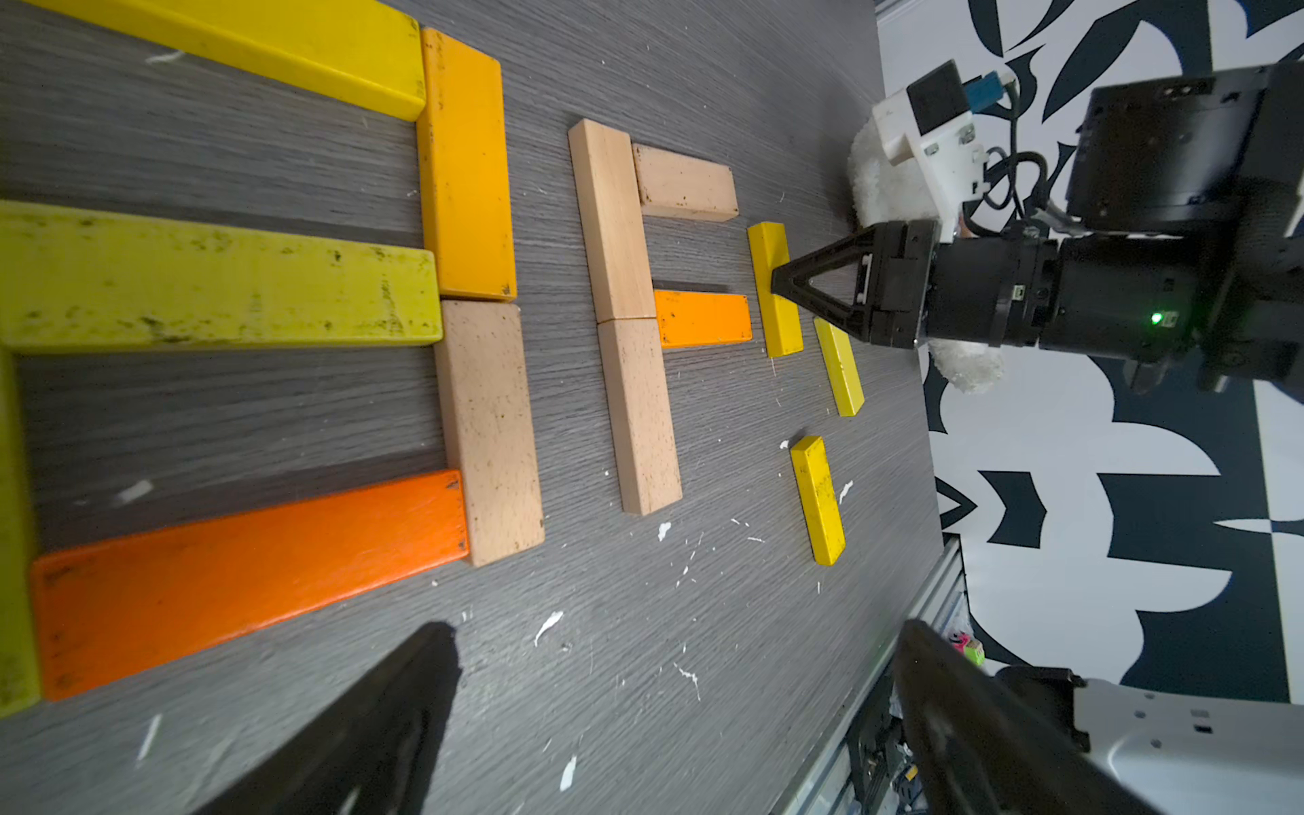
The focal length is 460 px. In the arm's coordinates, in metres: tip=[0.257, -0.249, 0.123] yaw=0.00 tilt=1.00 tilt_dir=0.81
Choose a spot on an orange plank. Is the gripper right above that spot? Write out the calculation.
Orange plank: pixel (138, 601)
Where the gripper would land: (451, 580)
Gap right in the picture ≈ -0.077 m
Gap up in the picture ≈ 0.008 m (as if seen from straight overhead; perspective puts the point's pixel below the landing spot)
Picture right, in the arm's axes = (cos(yaw), sin(yaw)) = (cos(0.00), sin(0.00)) = (1.000, 0.000)
Picture up, in the arm's axes = (-sin(yaw), cos(yaw)) = (0.000, 1.000)
Move = gap right × picture right + gap up × picture up = -0.077 × (1.000, 0.000) + 0.008 × (0.000, 1.000) = (-0.077, 0.008) m
Target = tip + move = (0.257, -0.249) + (-0.077, 0.008) = (0.180, -0.241) m
Distance to move = √((-0.077)² + 0.008²) = 0.077 m
Lined up (within 0.02 m)? 0.077 ≥ 0.02, so no
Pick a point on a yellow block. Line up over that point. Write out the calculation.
Yellow block: pixel (178, 293)
Where the gripper would land: (451, 580)
Gap right in the picture ≈ -0.079 m
Gap up in the picture ≈ 0.077 m
Picture right, in the arm's axes = (cos(yaw), sin(yaw)) = (cos(0.00), sin(0.00)) = (1.000, 0.000)
Picture up, in the arm's axes = (-sin(yaw), cos(yaw)) = (0.000, 1.000)
Move = gap right × picture right + gap up × picture up = -0.079 × (1.000, 0.000) + 0.077 × (0.000, 1.000) = (-0.079, 0.077) m
Target = tip + move = (0.257, -0.249) + (-0.079, 0.077) = (0.178, -0.172) m
Distance to move = √((-0.079)² + 0.077²) = 0.110 m
Lined up to begin with (within 0.02 m)? 0.110 ≥ 0.02, so no
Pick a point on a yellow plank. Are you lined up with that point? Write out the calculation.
Yellow plank: pixel (459, 125)
Where the gripper would land: (451, 580)
Gap right in the picture ≈ -0.018 m
Gap up in the picture ≈ 0.155 m
Picture right, in the arm's axes = (cos(yaw), sin(yaw)) = (cos(0.00), sin(0.00)) = (1.000, 0.000)
Picture up, in the arm's axes = (-sin(yaw), cos(yaw)) = (0.000, 1.000)
Move = gap right × picture right + gap up × picture up = -0.018 × (1.000, 0.000) + 0.155 × (0.000, 1.000) = (-0.018, 0.155) m
Target = tip + move = (0.257, -0.249) + (-0.018, 0.155) = (0.239, -0.094) m
Distance to move = √((-0.018)² + 0.155²) = 0.156 m
Lined up (within 0.02 m)? 0.156 ≥ 0.02, so no
